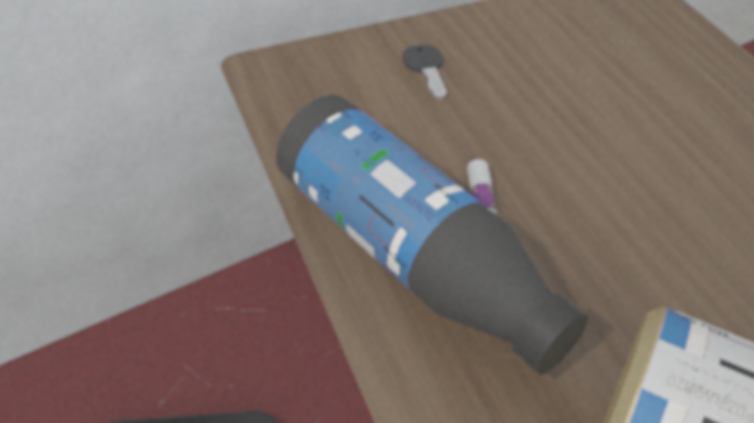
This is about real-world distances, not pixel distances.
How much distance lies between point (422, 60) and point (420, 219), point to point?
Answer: 0.170 meters
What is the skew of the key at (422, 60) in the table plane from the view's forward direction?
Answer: 15 deg
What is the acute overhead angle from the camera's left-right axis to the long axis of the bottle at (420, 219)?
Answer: 48 deg
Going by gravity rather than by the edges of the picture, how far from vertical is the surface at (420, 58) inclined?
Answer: 89 deg
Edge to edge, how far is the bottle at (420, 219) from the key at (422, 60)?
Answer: 0.067 meters
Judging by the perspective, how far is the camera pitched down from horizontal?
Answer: 48 deg
